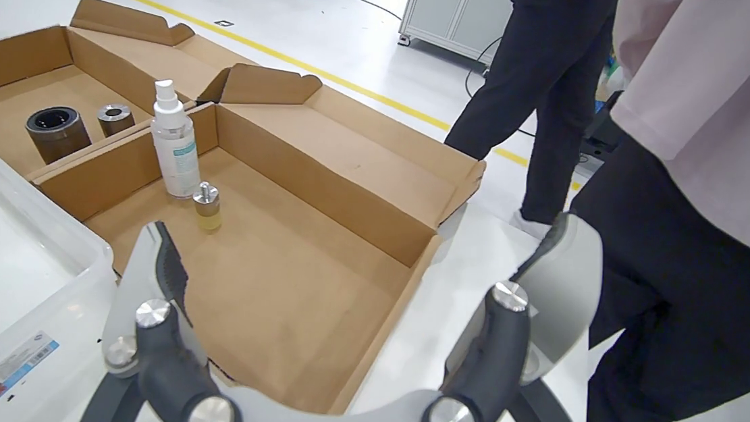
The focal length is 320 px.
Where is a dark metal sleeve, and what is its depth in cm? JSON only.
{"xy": [56, 134], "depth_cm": 32.9}
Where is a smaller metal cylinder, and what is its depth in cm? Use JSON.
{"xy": [116, 121], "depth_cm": 38.3}
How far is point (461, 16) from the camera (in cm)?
260.2
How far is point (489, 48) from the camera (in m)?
2.62
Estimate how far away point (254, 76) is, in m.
0.46
